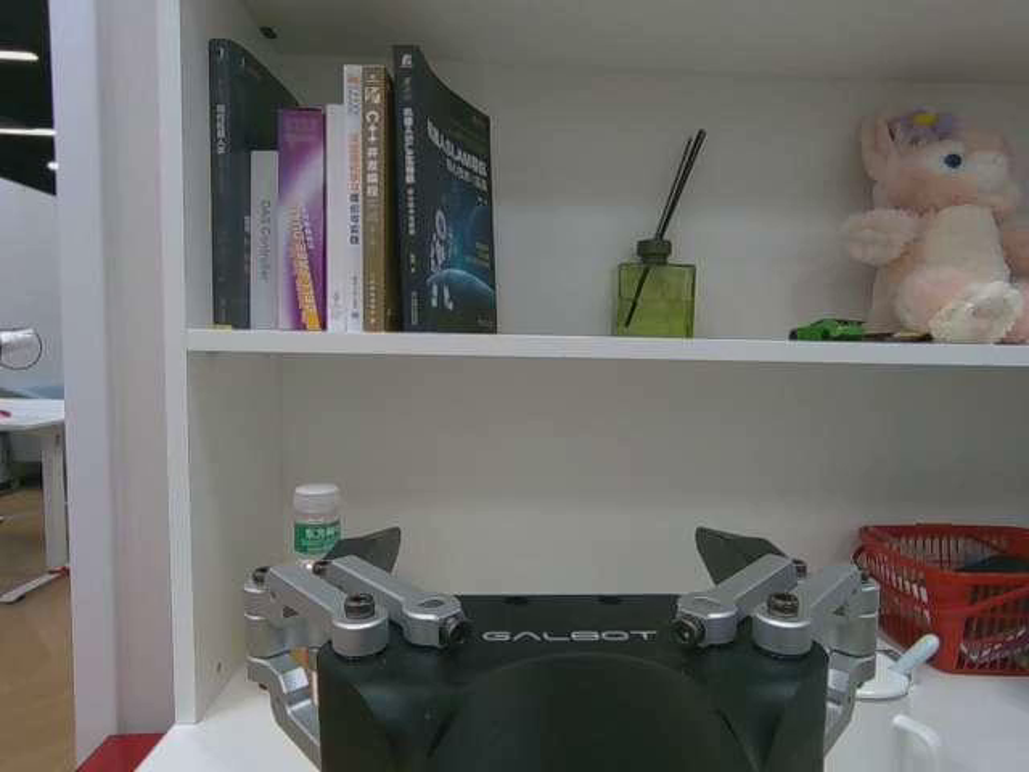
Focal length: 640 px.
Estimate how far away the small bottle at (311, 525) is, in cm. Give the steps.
Physical size ≈ 4.1 cm
Opposite edges: (293, 525), (340, 525)
Size in pixels = 340 - 293 = 47 px
Depth = focal length * physical size / size in pixels = 640 * 4.1 / 47 = 55.8 cm
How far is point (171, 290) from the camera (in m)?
0.515
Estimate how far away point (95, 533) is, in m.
0.766
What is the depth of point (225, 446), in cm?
60.1
